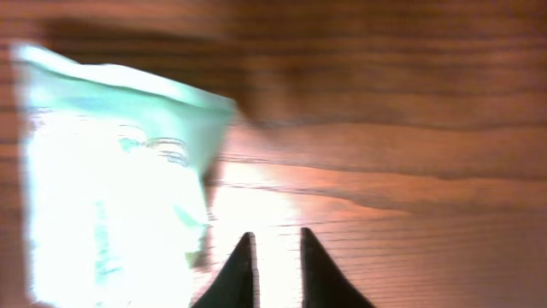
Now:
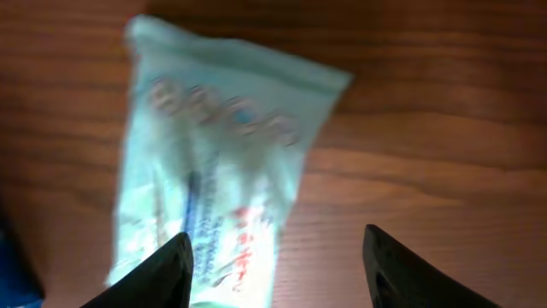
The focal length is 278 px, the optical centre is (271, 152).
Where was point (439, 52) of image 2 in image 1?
[356, 59]
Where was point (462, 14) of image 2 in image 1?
[378, 15]
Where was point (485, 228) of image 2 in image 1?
[428, 240]
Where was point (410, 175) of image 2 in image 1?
[338, 190]
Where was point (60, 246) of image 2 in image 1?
out of view
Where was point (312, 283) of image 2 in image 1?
hidden
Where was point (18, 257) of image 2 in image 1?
out of view
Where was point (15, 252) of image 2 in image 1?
out of view
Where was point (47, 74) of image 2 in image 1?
out of view
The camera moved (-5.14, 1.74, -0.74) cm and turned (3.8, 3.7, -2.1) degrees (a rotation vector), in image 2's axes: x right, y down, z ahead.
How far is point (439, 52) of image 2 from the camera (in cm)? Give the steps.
Same point in image 1: (356, 59)
Lens distortion: small
Corrected for the turn = (356, 59) rotated by (-3.8, -3.7, 2.1) degrees = (338, 83)
Disparity in x = 338 − 439 = -101 px
Pixels from centre = 338 − 271 = 67 px
Depth = (focal length × move right − pixels from centre × move ahead) / disparity = (278 × (-5.14) − 67 × (-0.74)) / (-101) = (-1428.92 − (-49.58)) / (-101) = -1379.34 / (-101) = 13.7 cm
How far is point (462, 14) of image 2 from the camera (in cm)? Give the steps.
Same point in image 1: (378, 15)
Lens distortion: small
Corrected for the turn = (378, 15) rotated by (-3.8, -3.7, 2.1) degrees = (359, 43)
Disparity in x = 359 − 462 = -103 px
Pixels from centre = 359 − 271 = 88 px
Depth = (focal length × move right − pixels from centre × move ahead) / disparity = (278 × (-5.14) − 88 × (-0.74)) / (-103) = (-1428.92 − (-65.12)) / (-103) = -1363.8 / (-103) = 13.2 cm
